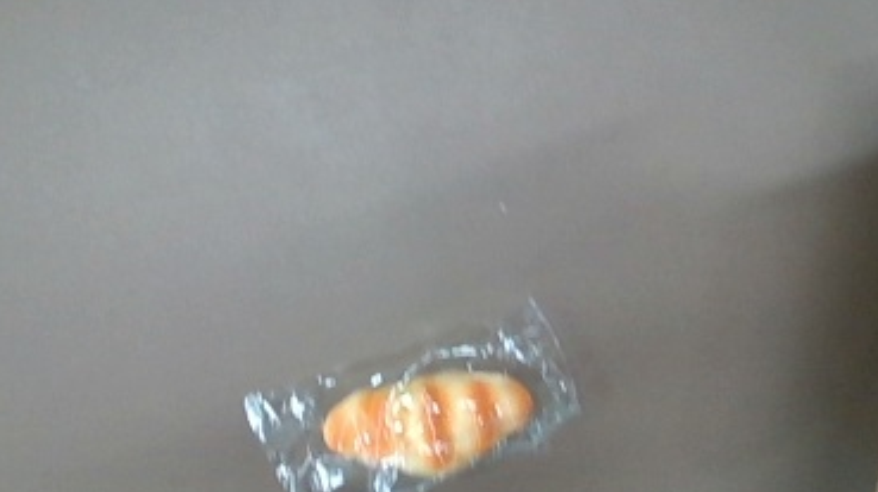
the wrapped roll @ (415,417) physical width = 6.2 cm
the wrapped roll @ (415,417) max extent = 12.7 cm
